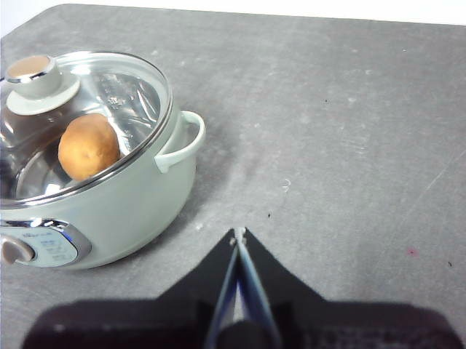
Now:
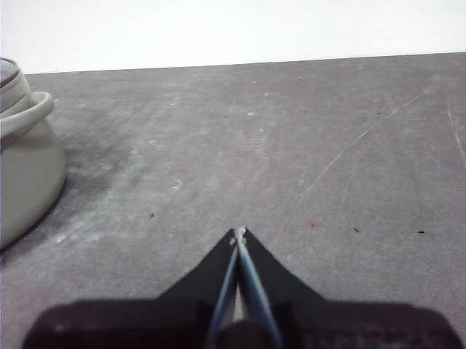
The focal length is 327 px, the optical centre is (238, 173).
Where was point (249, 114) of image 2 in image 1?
[350, 100]
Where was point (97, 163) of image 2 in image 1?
[212, 146]
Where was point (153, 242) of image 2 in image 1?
[274, 244]
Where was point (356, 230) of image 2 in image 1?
[450, 264]
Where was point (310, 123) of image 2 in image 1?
[414, 123]
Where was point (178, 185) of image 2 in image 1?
[288, 185]
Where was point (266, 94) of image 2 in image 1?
[367, 72]
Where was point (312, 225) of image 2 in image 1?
[411, 251]
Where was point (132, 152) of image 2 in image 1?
[240, 136]
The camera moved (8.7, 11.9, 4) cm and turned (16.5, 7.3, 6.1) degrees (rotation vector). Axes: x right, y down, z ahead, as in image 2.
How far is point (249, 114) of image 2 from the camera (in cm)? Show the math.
In image 1: (350, 100)
Lens distortion: small
Corrected for the turn = (350, 100) rotated by (-16.5, -7.3, -6.1) degrees = (300, 188)
Shift in y = 188 - 114 = 74 px
Pixels from centre = 188 - 173 = 15 px
Depth = (focal length * move down - pixels from centre * move ahead) / shift = (327 * 11.9 - 15 * 4) / 74 = (3891.3 - 60) / 74 = 3831.3 / 74 = 51.8 cm
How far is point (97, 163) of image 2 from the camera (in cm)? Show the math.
In image 1: (212, 146)
Lens distortion: small
Corrected for the turn = (212, 146) rotated by (-16.5, -7.3, -6.1) degrees = (171, 247)
Shift in y = 247 - 163 = 84 px
Pixels from centre = 247 - 173 = 74 px
Depth = (focal length * move down - pixels from centre * move ahead) / shift = (327 * 11.9 - 74 * 4) / 84 = (3891.3 - 296) / 84 = 3595.3 / 84 = 42.8 cm
